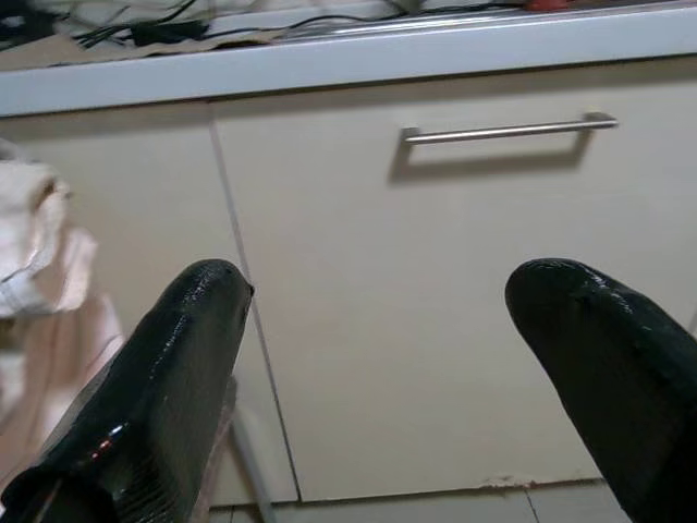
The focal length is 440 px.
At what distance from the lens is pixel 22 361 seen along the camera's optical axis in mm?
250

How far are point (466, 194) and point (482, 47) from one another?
14.3 centimetres

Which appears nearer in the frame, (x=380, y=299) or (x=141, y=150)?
(x=141, y=150)

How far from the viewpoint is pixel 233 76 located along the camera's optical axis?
40.7 centimetres

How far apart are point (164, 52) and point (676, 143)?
0.502m

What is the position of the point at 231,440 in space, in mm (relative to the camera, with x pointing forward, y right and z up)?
(670, -177, -279)

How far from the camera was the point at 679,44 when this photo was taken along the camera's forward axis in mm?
381

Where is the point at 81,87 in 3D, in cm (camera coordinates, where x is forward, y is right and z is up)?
(41.2, -25.0, 16.0)

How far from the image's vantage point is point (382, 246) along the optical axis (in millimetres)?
502

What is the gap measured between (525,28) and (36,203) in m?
0.395

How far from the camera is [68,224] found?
0.289 metres

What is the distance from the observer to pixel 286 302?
1.785ft

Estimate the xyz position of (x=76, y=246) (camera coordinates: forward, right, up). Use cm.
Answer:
(29.3, -18.1, 0.7)

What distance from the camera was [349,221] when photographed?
487 millimetres

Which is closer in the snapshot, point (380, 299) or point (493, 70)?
point (493, 70)

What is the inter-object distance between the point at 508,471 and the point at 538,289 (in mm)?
769

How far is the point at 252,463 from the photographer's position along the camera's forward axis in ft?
2.283

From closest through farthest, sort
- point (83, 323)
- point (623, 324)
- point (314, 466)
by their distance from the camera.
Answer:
point (623, 324)
point (83, 323)
point (314, 466)

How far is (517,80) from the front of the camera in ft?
1.326

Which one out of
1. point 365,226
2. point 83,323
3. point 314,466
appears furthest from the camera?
point 314,466

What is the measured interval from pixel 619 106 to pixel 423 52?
0.196m

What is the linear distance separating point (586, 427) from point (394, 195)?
40.2cm

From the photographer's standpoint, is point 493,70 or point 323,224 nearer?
point 493,70
